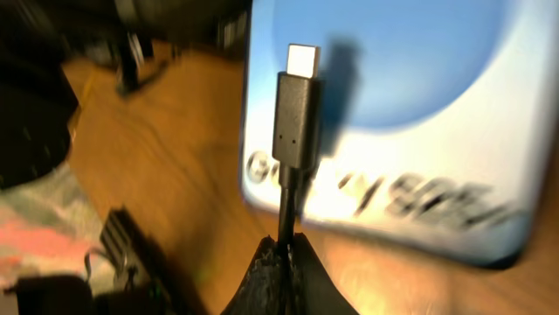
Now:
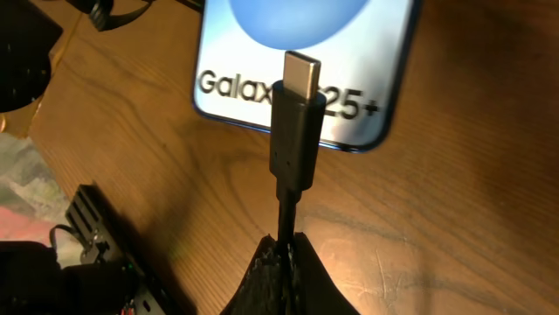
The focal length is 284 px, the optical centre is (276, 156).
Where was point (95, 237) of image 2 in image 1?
[125, 260]
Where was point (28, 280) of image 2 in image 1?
[63, 309]
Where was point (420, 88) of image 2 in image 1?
hidden
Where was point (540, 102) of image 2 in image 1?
out of view
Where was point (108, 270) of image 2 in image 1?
[137, 298]
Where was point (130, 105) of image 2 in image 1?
[152, 130]
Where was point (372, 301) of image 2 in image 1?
out of view
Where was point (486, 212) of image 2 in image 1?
hidden
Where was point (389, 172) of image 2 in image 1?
hidden
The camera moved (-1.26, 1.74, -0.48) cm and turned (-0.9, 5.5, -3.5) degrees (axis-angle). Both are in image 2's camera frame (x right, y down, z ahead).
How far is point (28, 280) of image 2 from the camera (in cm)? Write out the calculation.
Match in image 1: (63, 309)
Lens distortion: small
Corrected for the turn = (63, 309) rotated by (0.9, -5.5, 3.5) degrees = (9, 301)
Disparity in y = 301 − 280 = 21 px
Pixels from centre = 301 − 156 = 145 px
Depth = (focal length × move down − pixels from centre × move ahead) ÷ disparity = (284 × 1.74 − 145 × (-0.48)) ÷ 21 = (494.16 − (-69.6)) ÷ 21 = 563.76 ÷ 21 = 26.8 cm
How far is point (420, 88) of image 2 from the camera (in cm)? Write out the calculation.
Match in image 1: hidden, so can't triangulate
Estimated depth ≈ 24.0 cm
